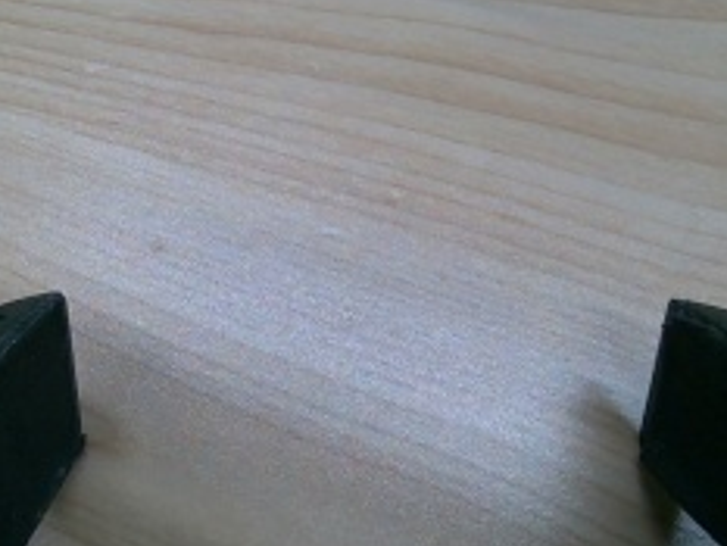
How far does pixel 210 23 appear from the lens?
0.139 m

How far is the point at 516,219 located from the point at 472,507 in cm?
5.0

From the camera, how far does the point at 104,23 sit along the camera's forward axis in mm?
137

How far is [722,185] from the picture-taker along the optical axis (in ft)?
0.418

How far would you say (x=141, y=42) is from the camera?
0.135 m

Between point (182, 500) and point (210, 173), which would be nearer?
point (182, 500)

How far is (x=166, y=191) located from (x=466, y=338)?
57 mm

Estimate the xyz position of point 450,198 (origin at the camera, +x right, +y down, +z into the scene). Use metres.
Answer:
(0.015, -0.013, 0.121)

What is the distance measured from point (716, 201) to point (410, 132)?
5.5cm

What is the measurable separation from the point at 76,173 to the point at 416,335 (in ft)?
0.218

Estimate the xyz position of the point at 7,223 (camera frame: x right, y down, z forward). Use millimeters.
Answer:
(-61, -9, 112)

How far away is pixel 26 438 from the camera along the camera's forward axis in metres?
0.071

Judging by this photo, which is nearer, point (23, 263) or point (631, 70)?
point (23, 263)

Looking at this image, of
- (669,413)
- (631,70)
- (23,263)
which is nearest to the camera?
(669,413)

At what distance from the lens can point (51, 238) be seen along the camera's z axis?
0.111 meters

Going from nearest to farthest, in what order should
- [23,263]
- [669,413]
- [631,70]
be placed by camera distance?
[669,413] → [23,263] → [631,70]

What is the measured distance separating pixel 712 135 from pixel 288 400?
0.307ft

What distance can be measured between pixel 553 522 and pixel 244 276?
0.059 metres

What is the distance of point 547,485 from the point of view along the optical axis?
0.098m

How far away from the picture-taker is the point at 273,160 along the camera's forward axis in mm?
123

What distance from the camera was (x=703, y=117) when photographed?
13.5 centimetres

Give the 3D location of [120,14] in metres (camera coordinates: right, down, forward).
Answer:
(-0.050, -0.053, 0.138)
